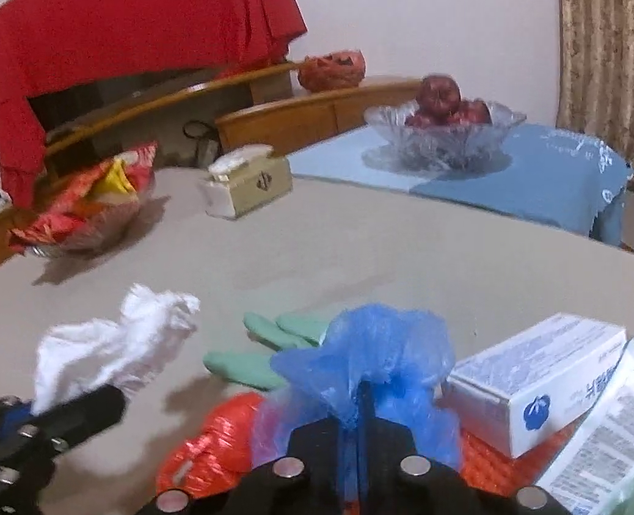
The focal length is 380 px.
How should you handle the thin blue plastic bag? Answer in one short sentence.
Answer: Grip it gently by a gathered part and lift slowly so the thin plastic doesn't tear.
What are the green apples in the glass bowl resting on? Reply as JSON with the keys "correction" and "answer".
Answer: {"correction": "The fruits in the glass bowl are dark red, not green.", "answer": "The bowl holding them is on a table with a blue cloth."}
If I'm looking through this camera, how far away is the blue plastic bag @ [379, 362] (millimeters)?
Answer: 129 millimeters
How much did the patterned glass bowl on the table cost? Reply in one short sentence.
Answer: I can't tell the bowl's price from the photo.
